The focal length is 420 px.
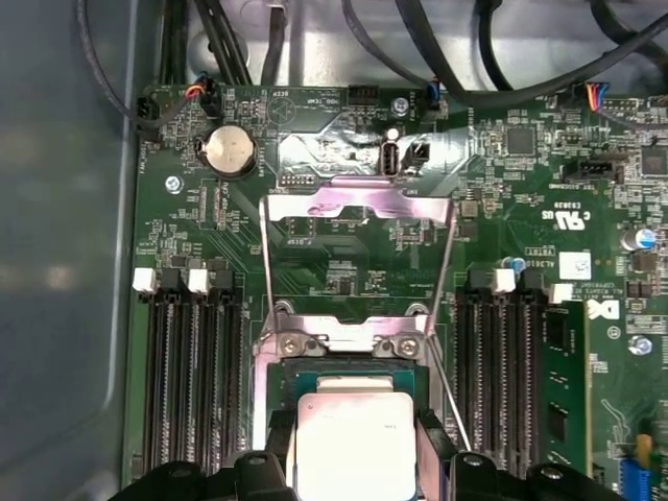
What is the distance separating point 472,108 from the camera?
177mm

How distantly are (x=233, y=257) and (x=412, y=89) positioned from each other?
0.343 feet

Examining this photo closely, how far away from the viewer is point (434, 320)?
169 mm

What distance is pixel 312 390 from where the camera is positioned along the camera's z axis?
0.504 ft

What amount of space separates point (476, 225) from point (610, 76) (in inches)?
3.96

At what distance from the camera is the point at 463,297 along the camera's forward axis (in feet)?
0.554

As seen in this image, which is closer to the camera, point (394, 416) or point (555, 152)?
point (394, 416)

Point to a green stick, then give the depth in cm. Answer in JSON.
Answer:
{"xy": [565, 398], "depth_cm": 14.7}

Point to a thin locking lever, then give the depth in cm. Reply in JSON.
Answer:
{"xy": [452, 402], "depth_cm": 16.6}

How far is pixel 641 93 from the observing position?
7.50 inches

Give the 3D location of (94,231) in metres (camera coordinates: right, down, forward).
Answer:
(-0.086, -0.009, 0.149)

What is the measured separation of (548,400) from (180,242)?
15.8 cm

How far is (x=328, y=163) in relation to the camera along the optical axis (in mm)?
175

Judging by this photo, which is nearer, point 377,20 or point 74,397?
point 74,397

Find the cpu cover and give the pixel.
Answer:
(360,198)

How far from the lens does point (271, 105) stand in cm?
17.6

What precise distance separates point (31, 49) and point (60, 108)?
1.7 centimetres

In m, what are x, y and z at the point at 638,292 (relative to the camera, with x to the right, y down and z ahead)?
(0.128, 0.016, 0.171)

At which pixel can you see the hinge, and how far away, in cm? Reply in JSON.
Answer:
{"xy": [346, 337], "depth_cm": 16.3}

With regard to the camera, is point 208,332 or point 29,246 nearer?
point 29,246

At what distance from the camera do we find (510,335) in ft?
0.544
